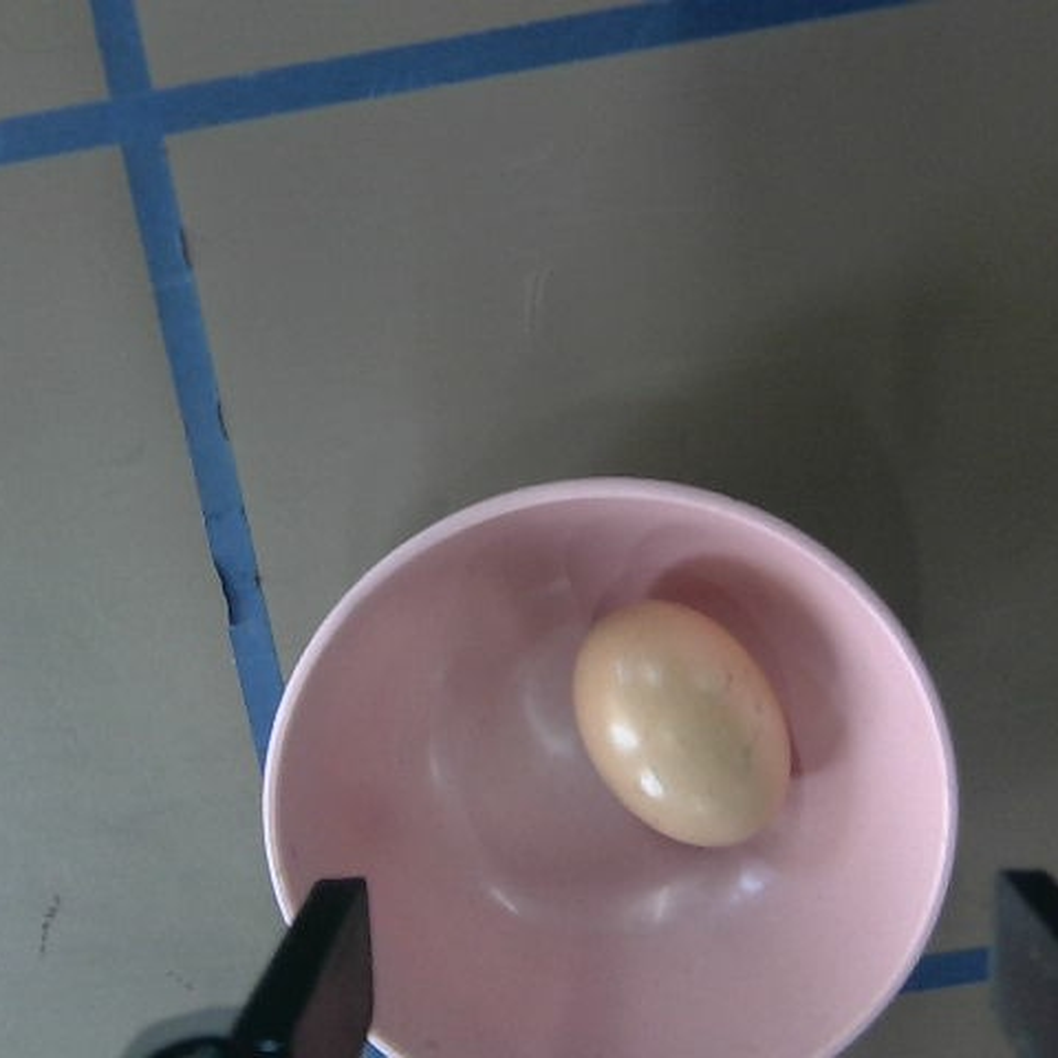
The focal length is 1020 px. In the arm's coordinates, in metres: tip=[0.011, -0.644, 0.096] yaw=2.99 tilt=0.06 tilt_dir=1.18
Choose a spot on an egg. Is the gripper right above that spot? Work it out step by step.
Egg: pixel (682, 724)
Where the gripper would land: (657, 766)
Error right in the image ≈ 0.006 m
Error up in the image ≈ 0.009 m
Image right, in the arm's axes = (cos(yaw), sin(yaw)) = (cos(2.99), sin(2.99)) = (-0.989, 0.151)
Image up, in the arm's axes = (-sin(yaw), cos(yaw)) = (-0.151, -0.989)
Move = error right · image right + error up · image up = 0.006 · (-0.989, 0.151) + 0.009 · (-0.151, -0.989) = (-0.007, -0.008) m
New position = tip + move = (0.011, -0.644) + (-0.007, -0.008) = (0.004, -0.652) m
Distance to move = √((-0.007)² + (-0.008)²) = 0.011 m
Lined up (within 0.02 m)? 0.011 < 0.02, so yes
